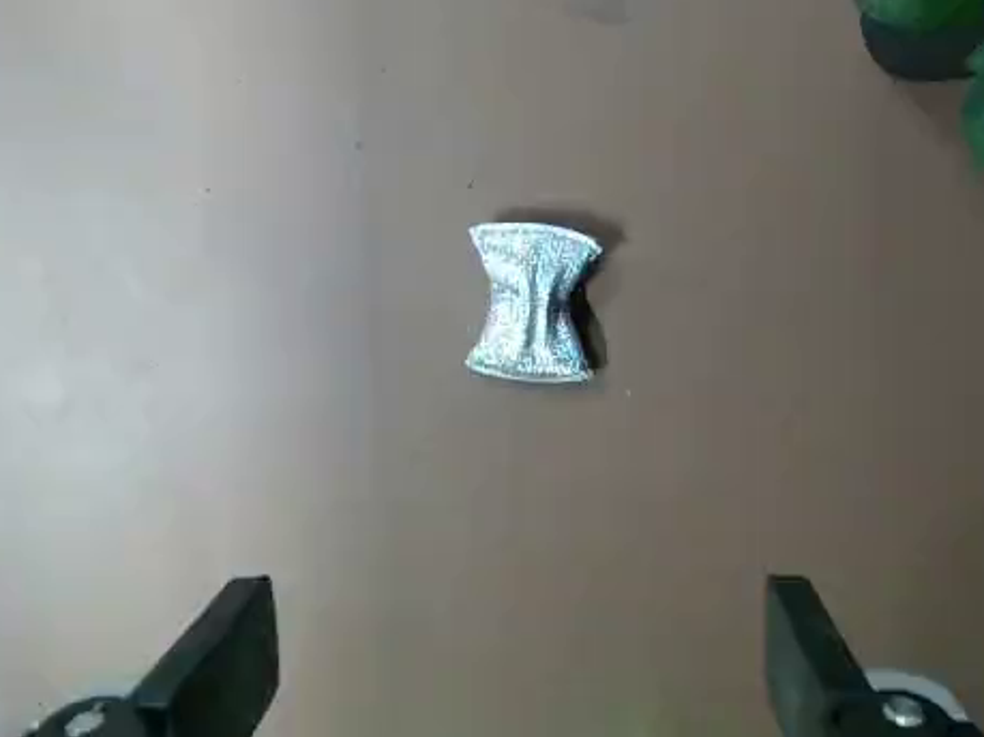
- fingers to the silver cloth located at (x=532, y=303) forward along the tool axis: 44.2 cm
